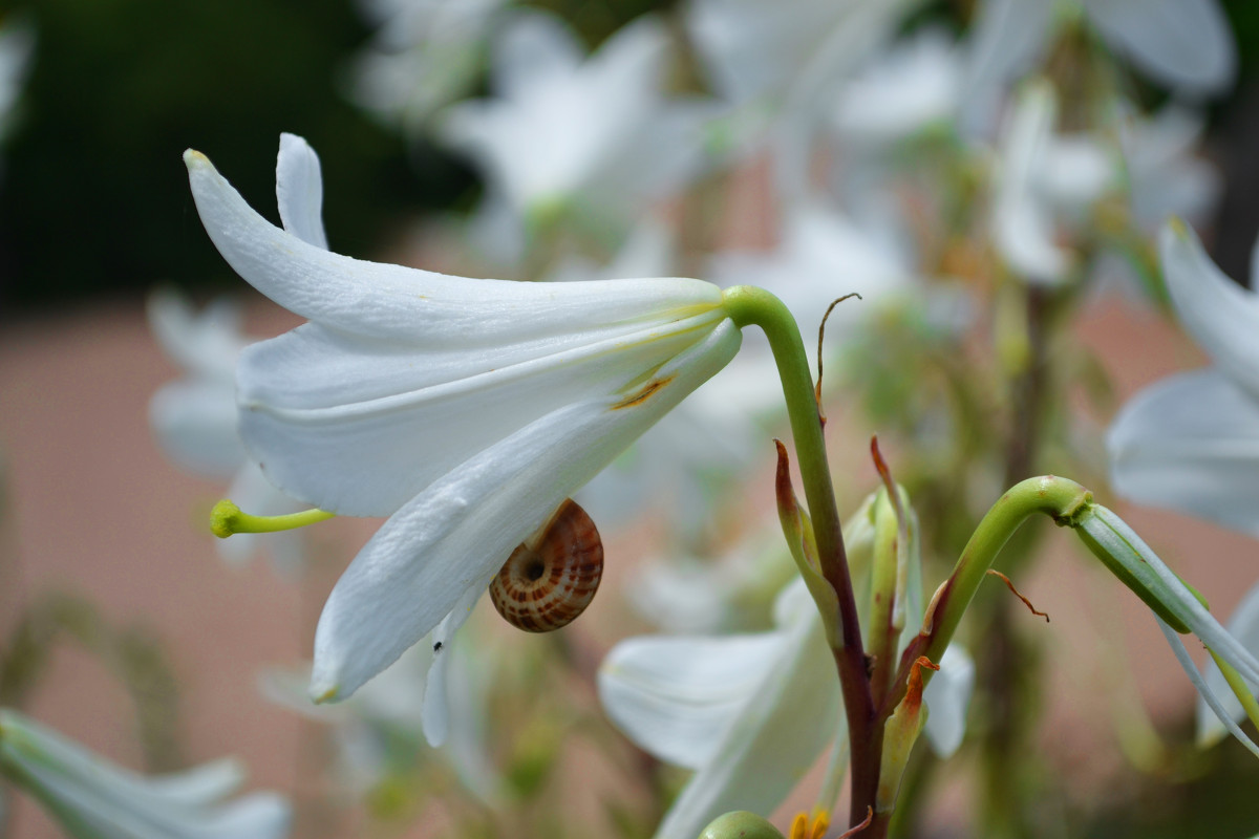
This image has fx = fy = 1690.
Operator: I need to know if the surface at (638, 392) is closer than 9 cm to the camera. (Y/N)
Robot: N
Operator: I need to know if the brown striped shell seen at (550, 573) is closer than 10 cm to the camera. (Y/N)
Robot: N
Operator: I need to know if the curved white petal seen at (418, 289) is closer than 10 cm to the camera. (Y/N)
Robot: N
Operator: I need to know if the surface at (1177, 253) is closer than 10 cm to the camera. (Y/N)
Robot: N
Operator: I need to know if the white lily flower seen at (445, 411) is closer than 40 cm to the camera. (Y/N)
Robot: Y
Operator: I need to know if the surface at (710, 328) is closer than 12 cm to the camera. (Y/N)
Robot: N
